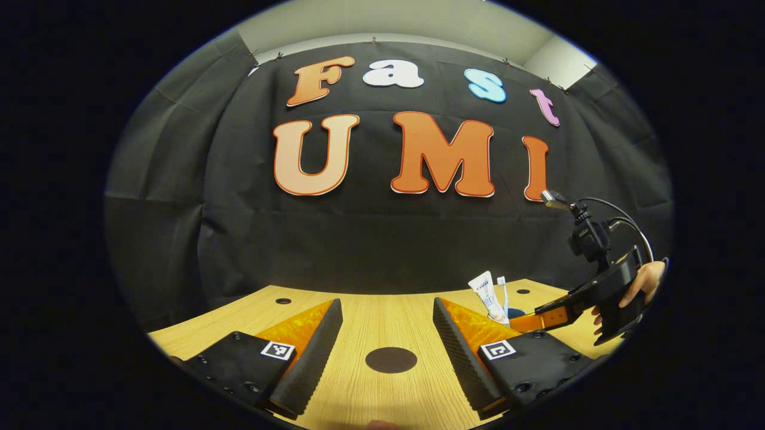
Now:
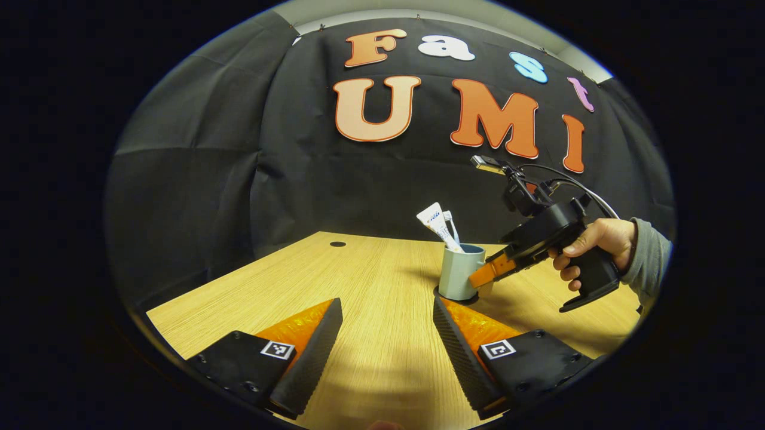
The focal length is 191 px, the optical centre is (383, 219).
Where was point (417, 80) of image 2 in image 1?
[355, 119]
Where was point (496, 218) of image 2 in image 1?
[451, 267]
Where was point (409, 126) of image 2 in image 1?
[346, 176]
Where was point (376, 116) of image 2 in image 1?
[313, 165]
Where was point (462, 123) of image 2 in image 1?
[404, 167]
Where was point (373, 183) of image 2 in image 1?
[312, 239]
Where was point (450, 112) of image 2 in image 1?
[391, 155]
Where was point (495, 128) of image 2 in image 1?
[442, 168]
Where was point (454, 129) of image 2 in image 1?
[395, 175]
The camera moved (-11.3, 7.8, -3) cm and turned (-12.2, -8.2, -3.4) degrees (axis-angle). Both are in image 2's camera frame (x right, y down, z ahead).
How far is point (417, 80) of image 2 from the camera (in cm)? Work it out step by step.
In image 1: (355, 119)
Lens distortion: too large to triangulate
Depth by eye ≈ 52.0 cm
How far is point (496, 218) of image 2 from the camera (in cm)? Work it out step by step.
In image 1: (451, 267)
Lens distortion: too large to triangulate
Depth by eye ≈ 64.3 cm
